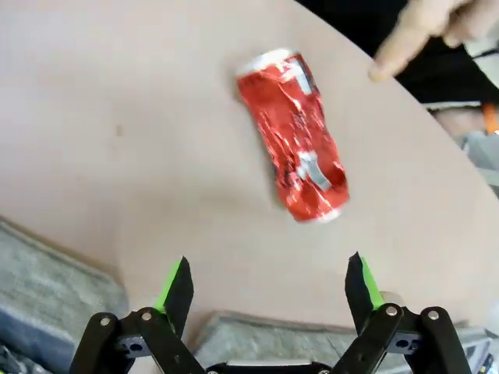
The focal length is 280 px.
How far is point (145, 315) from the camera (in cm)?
9.3
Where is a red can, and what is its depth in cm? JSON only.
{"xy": [295, 136], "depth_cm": 20.0}
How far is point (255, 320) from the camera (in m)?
0.258
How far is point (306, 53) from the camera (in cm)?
23.0
